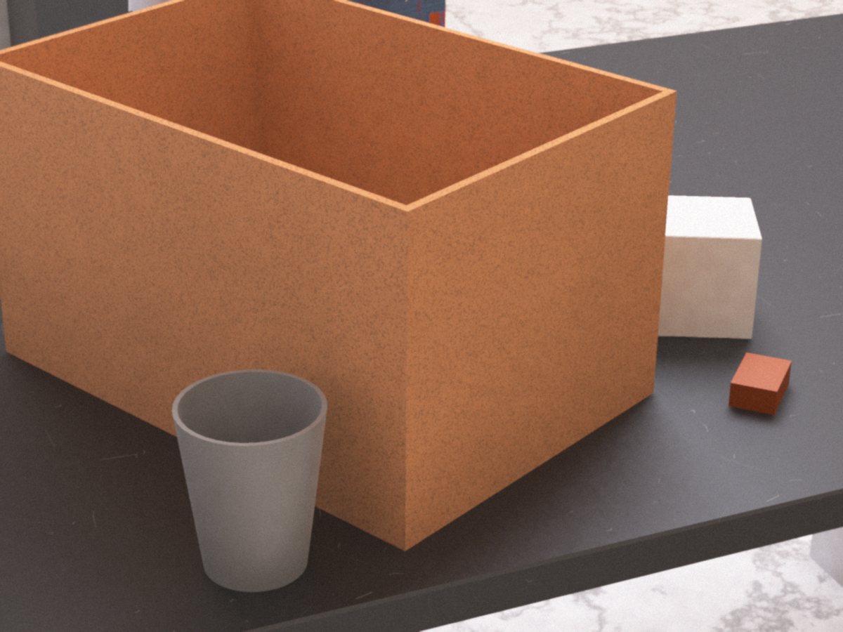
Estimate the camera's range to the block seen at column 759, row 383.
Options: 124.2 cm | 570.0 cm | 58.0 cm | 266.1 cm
124.2 cm

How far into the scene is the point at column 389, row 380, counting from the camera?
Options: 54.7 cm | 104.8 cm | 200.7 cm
104.8 cm

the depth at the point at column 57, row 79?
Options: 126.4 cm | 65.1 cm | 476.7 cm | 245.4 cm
126.4 cm

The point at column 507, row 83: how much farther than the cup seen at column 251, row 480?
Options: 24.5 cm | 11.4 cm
24.5 cm

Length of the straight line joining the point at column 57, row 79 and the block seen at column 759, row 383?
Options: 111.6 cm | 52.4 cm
52.4 cm

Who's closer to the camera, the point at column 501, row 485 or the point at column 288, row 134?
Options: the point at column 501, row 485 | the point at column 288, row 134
the point at column 501, row 485

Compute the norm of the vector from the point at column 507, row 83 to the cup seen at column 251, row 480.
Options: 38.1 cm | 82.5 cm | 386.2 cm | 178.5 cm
38.1 cm

